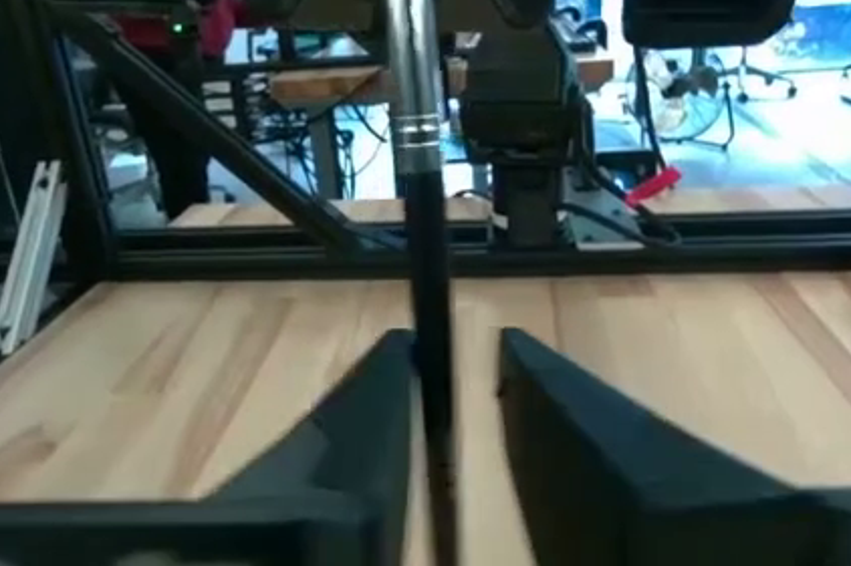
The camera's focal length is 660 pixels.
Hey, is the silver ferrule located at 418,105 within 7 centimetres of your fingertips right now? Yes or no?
yes
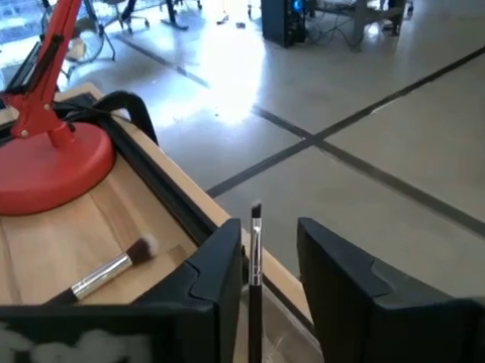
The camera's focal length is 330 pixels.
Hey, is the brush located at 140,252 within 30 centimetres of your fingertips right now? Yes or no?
yes
